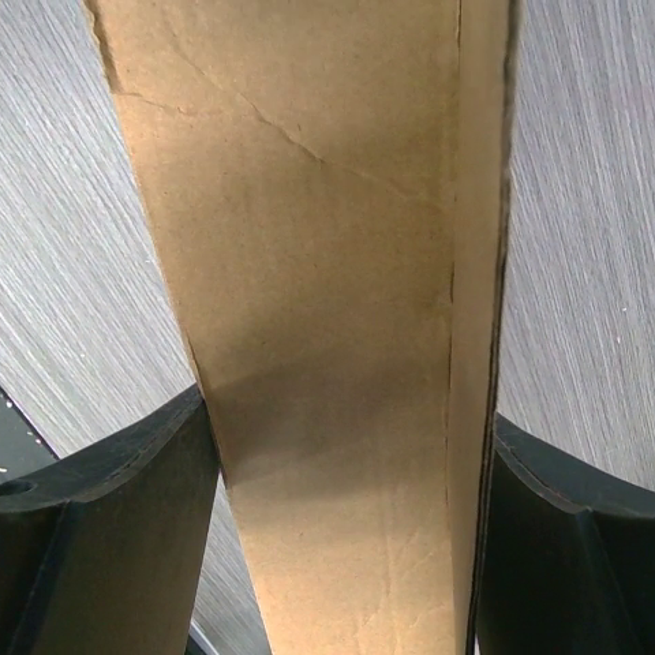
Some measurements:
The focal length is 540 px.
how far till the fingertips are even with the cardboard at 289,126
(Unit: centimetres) 0.6
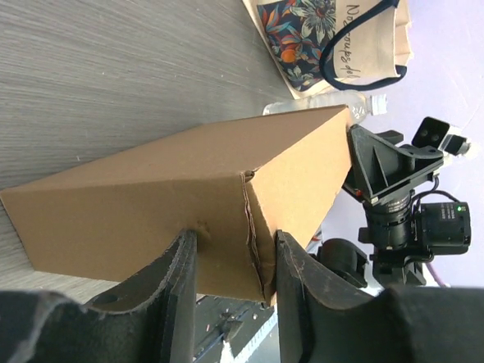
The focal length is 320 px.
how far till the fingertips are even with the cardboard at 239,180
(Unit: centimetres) 0.6
